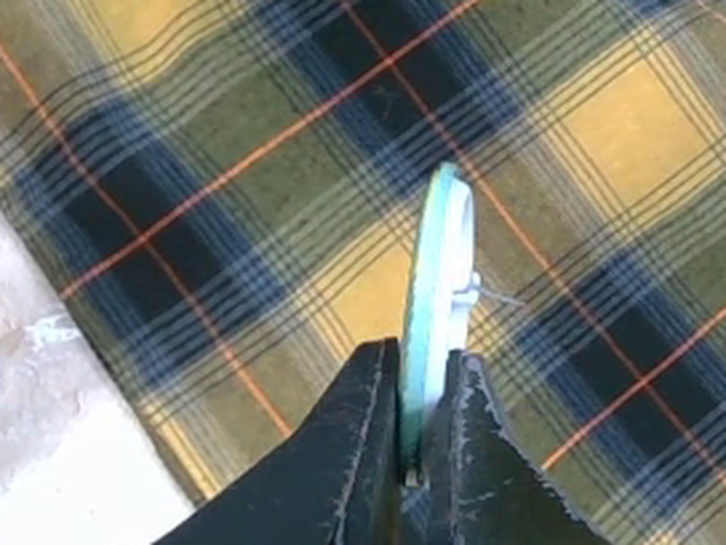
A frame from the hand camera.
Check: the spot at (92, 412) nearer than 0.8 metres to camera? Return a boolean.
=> true
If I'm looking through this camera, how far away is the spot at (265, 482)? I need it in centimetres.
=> Close to 9.7 centimetres.
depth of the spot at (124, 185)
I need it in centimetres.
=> The depth is 30.9 centimetres.
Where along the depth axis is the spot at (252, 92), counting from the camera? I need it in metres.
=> 0.323 metres or so.
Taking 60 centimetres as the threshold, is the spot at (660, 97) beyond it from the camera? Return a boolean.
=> false
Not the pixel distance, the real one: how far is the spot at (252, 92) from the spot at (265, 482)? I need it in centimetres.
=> I'd say 24.0 centimetres.
